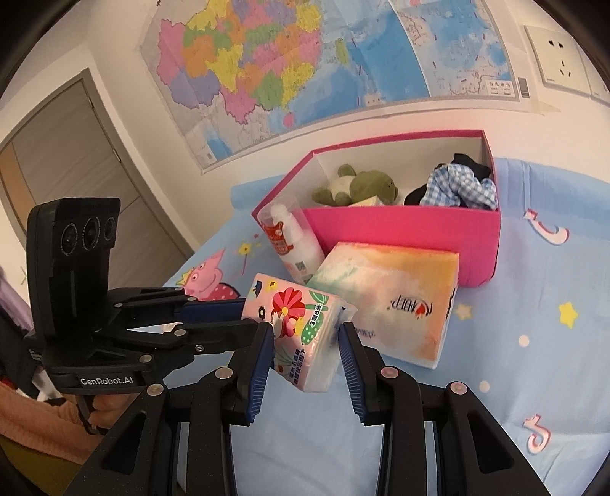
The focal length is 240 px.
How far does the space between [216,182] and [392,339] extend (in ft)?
2.61

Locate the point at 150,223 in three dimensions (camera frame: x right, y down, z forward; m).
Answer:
(-0.989, -0.286, 1.230)

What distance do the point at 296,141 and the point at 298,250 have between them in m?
0.32

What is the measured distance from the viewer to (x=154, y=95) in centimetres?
56.2

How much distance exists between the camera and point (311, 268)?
0.25 metres

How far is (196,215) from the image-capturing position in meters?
1.13

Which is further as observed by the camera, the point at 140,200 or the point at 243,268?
the point at 140,200

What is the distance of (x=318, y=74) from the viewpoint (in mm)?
289

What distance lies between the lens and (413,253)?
185 mm

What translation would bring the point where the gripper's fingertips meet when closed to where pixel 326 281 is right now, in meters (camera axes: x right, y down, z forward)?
(0.016, -0.025, 0.073)

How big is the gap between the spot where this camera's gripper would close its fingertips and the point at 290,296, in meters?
0.02

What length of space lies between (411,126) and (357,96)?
0.321 feet

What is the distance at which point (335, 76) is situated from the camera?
0.914ft

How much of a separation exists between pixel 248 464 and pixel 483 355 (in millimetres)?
223

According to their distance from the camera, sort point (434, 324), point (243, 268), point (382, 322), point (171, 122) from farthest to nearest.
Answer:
point (171, 122) → point (243, 268) → point (382, 322) → point (434, 324)

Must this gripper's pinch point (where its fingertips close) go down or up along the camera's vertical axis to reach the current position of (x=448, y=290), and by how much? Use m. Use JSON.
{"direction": "up", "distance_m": 0.021}

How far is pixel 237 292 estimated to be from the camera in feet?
1.12

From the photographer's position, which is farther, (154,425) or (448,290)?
(448,290)

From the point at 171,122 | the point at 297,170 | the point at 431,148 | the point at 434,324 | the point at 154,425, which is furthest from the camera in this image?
the point at 171,122

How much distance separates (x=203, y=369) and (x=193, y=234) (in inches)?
53.26

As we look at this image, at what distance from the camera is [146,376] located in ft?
0.27

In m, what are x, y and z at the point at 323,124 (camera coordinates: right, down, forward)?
(0.030, -0.261, 0.369)

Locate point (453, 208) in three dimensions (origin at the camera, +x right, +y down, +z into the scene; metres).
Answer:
(0.107, -0.044, 0.143)

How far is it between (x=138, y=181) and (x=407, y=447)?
162.7 centimetres

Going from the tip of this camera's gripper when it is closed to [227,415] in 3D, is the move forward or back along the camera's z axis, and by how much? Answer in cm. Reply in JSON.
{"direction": "back", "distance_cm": 6.6}

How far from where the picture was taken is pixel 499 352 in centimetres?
13.4

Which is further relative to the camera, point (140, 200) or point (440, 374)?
point (140, 200)
